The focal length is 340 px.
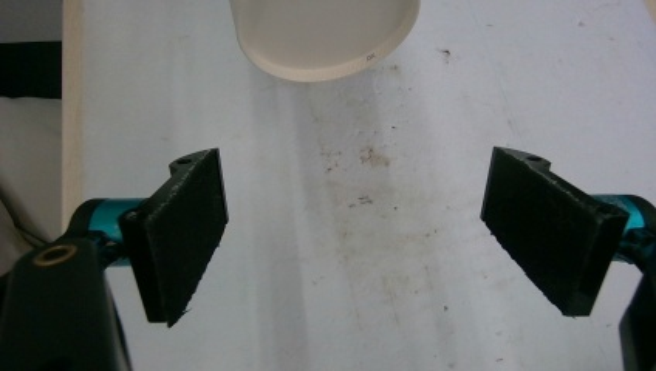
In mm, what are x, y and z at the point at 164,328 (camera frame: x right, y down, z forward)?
(-86, 75, 175)

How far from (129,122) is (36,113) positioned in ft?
0.71

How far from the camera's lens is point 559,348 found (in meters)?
0.21

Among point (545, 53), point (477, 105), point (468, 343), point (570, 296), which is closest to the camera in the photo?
point (570, 296)

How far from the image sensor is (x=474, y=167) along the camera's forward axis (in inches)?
9.51

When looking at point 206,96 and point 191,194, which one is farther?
point 206,96

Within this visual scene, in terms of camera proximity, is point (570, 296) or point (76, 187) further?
point (76, 187)

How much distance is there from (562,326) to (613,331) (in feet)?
0.13

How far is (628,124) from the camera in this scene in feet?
0.94

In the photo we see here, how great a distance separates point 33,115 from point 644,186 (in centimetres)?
55.4

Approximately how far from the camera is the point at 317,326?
0.19 m

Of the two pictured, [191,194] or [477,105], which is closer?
[191,194]

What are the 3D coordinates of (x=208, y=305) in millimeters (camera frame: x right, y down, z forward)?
(-65, 66, 182)

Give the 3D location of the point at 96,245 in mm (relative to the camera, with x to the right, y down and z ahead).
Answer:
(-47, 12, 68)

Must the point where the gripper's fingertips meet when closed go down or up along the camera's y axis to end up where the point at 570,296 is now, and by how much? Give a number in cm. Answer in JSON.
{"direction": "down", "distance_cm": 1.8}

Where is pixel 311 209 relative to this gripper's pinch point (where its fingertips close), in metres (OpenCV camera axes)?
(-0.019, 0.009, 0.097)

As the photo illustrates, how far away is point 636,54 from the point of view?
31.5cm

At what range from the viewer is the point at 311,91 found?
23.4cm

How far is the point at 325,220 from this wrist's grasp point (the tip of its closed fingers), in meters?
0.10

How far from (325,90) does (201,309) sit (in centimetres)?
16.0

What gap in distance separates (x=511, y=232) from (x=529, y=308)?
16.4 cm

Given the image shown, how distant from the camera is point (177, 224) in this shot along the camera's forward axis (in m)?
0.08

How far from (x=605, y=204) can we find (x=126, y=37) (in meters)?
0.26

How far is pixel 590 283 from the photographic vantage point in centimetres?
7.2

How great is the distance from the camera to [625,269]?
0.24 metres

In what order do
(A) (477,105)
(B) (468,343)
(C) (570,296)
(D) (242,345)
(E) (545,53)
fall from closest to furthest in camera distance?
(C) (570,296) → (D) (242,345) → (B) (468,343) → (A) (477,105) → (E) (545,53)

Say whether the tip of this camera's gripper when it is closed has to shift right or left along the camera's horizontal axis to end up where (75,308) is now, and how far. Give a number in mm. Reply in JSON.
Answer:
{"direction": "left", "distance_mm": 48}
